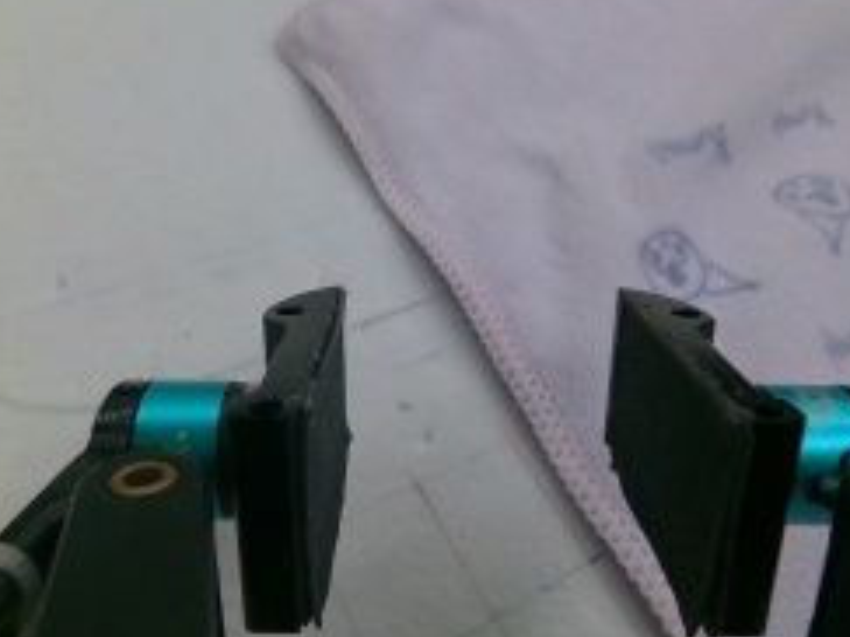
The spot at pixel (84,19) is 0.0 inches above the table.
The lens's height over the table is 4.5 inches.
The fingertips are 0.9 inches off the table.
